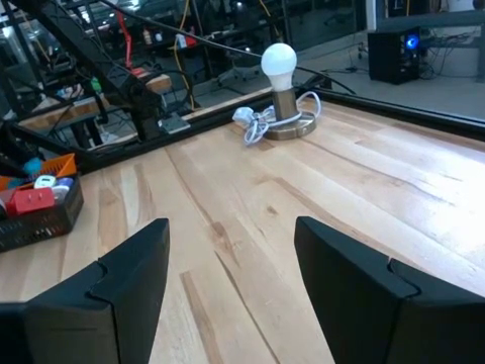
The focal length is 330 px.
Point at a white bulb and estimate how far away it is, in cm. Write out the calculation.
Position in the image: (278, 57)
Edge pixels: (274, 90), (282, 44)
Span in pixels = √((282 − 274)² + (90 − 44)²) = 47 px
Actual span ≈ 7.9 cm
Depth = focal length × actual span ÷ span in pixels = 330 × 7.9 ÷ 47 = 55.5 cm
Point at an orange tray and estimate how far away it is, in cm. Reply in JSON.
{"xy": [59, 167], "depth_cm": 61.7}
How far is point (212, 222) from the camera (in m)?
0.406
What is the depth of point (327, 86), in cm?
74.5
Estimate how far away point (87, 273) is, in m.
0.070
